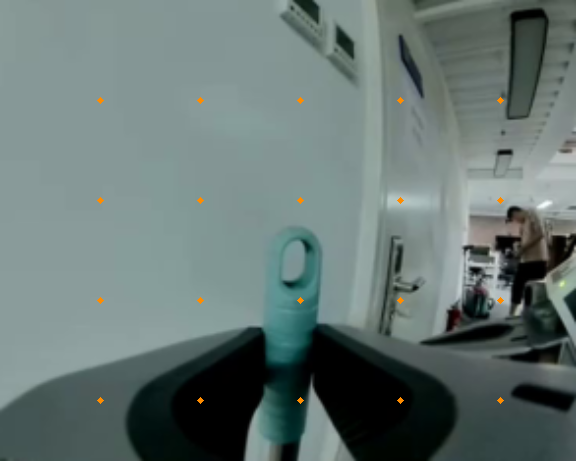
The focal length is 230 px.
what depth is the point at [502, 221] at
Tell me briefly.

4586 mm.

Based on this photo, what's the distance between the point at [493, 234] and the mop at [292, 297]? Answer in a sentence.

I get 6816 mm.

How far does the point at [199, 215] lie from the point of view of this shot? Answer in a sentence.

The point at [199, 215] sits about 213 mm away.

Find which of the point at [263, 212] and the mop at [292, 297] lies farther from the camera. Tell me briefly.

The point at [263, 212], I'd say.

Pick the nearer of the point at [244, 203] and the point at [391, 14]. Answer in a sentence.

The point at [244, 203] is in front.

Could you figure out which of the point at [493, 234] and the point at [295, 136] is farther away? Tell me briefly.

The point at [493, 234], by depth.

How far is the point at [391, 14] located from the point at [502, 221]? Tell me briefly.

About 6383 mm, straight-line.

